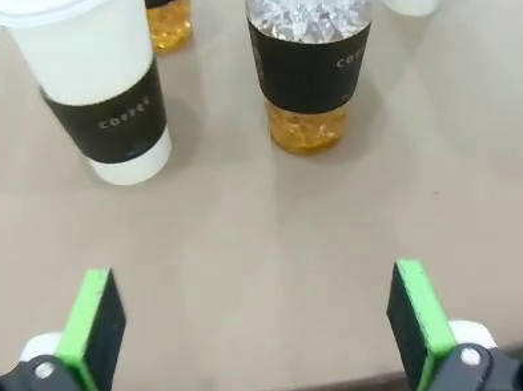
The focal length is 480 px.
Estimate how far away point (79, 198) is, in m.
0.32
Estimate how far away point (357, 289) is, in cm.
27.7
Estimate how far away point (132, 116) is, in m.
0.28
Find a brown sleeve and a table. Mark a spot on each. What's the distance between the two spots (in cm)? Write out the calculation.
Brown sleeve: at (309, 69), depth ≈ 27.3 cm
Table: at (479, 170), depth ≈ 33.5 cm
Offset in the image plane ≈ 14.0 cm
Depth offset = 33.5 - 27.3 = 6.2 cm
Total distance = sqrt(offset in the image plane^2 + depth offset^2) = sqrt(14.0^2 + 6.2^2) = 15.3 cm
